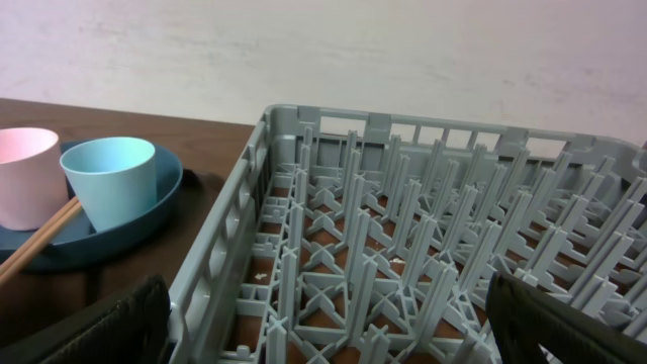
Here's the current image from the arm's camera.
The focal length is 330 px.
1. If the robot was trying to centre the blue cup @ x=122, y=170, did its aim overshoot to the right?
yes
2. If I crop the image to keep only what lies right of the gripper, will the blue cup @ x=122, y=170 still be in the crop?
no
